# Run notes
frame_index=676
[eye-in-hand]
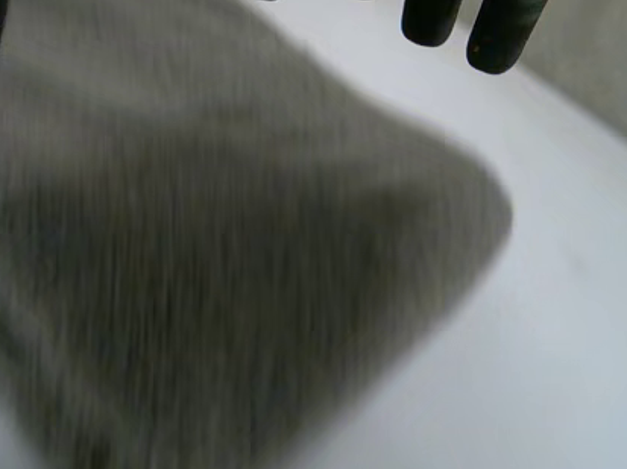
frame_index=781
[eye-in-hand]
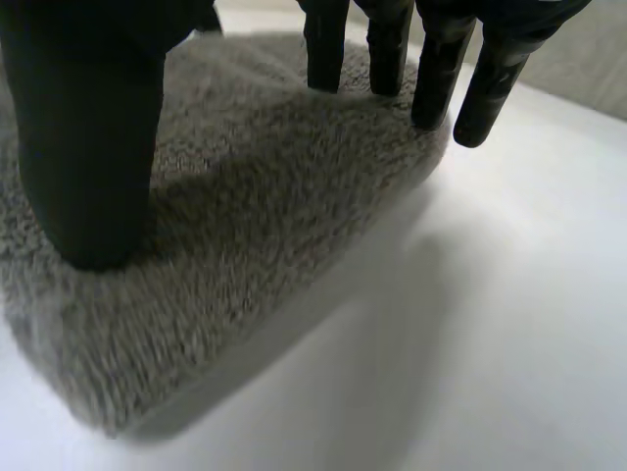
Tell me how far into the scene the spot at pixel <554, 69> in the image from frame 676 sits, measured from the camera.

64.6 cm

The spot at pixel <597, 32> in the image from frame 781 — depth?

50.6 cm

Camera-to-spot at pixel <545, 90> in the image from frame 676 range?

63.6 cm

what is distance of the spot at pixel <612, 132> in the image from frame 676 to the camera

62.7 cm

